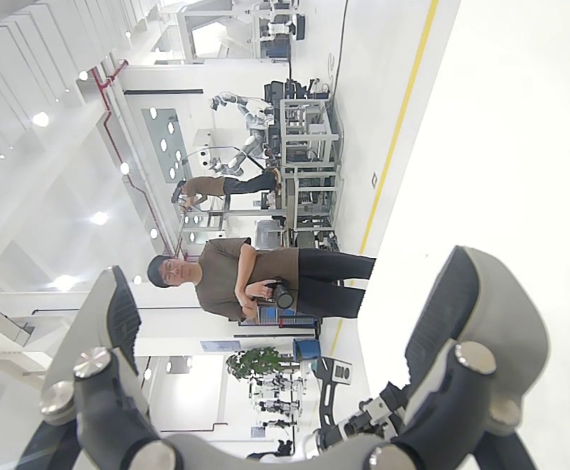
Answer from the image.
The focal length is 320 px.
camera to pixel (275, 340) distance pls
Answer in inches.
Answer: ~228.3 in
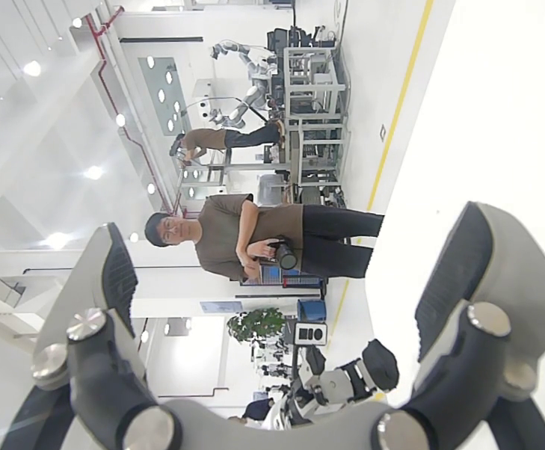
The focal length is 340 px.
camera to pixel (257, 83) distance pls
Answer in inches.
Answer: ~169.5 in
